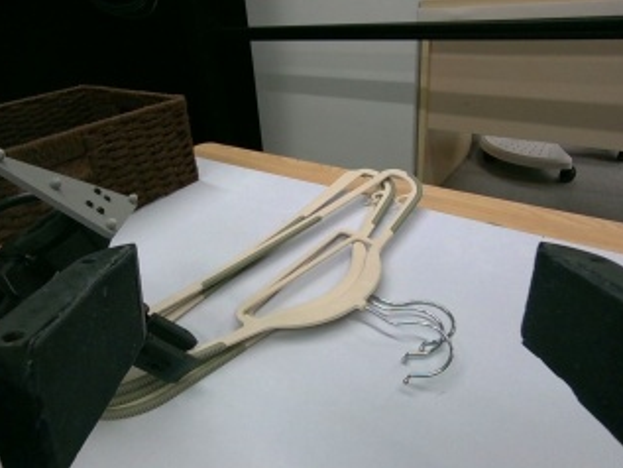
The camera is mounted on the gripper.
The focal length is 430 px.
Question: For this image, determine the depth of the basket at column 73, row 117.
Answer: 2.2 ft.

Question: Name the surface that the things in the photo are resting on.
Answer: They are resting on a white tabletop or covering with a light wooden edge.

Question: the depth at the point at column 380, row 54?
Answer: 4.9 ft.

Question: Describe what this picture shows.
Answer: Several cream-coloured hangers with metal hooks lie stacked on a white surface near a brown wicker basket, with dark gripper jaws at the edges of the view.

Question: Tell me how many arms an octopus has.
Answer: An octopus has eight arms.

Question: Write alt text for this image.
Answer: A stack of pale hangers lies beside a woven brown basket, seen between dark gripper jaws.

Question: Estimate depth: the point at column 270, row 309.
Answer: 1.2 ft.

